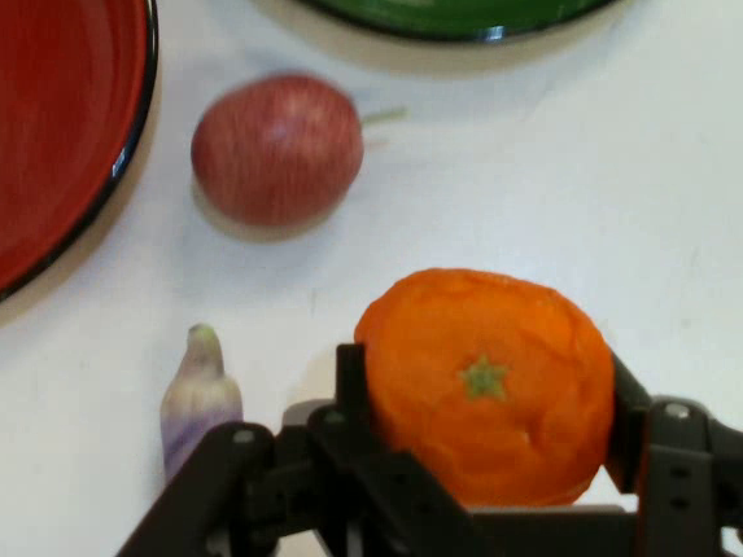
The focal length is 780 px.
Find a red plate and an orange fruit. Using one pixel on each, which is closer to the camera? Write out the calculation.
Red plate: pixel (35, 26), depth ≈ 34.7 cm
Orange fruit: pixel (490, 369), depth ≈ 14.8 cm
Depths: 14.8 < 34.7
Answer: orange fruit
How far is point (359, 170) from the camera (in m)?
0.335
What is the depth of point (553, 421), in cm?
14.3
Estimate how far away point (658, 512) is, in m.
0.103
